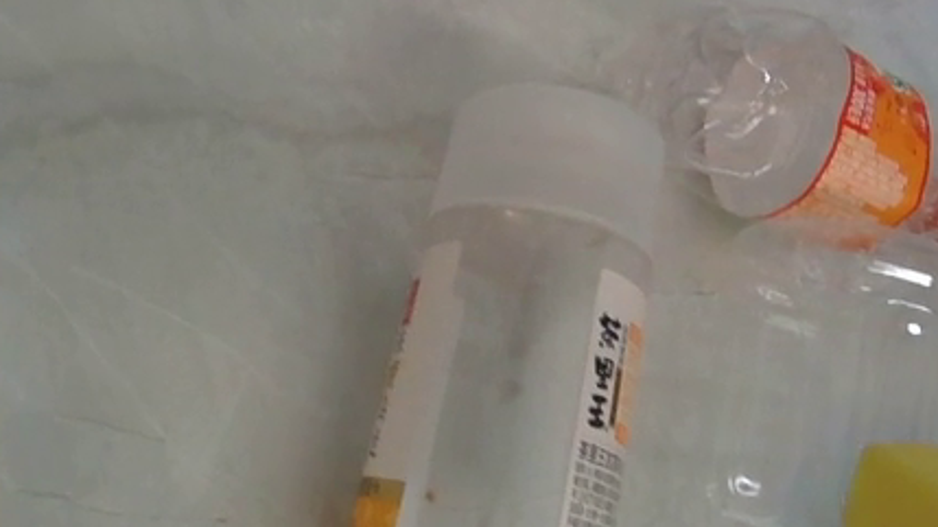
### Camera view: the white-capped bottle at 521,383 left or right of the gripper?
Right.

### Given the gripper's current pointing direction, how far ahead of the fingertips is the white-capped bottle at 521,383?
81 millimetres.

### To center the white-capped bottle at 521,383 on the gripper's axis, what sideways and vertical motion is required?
Right: 24 millimetres, then down: 54 millimetres.

